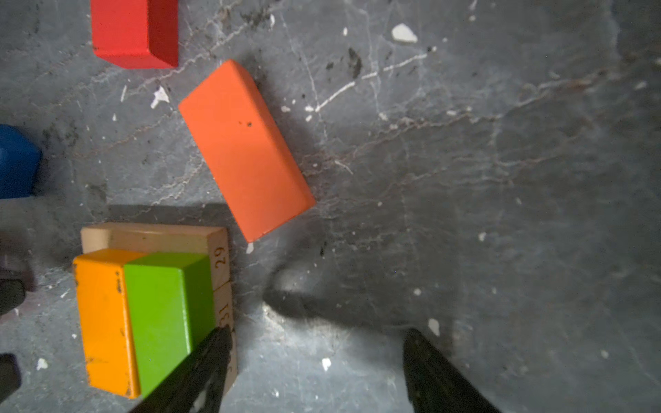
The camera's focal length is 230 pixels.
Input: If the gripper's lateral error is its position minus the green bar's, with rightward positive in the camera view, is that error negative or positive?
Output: positive
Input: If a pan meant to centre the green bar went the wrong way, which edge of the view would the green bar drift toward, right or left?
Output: left
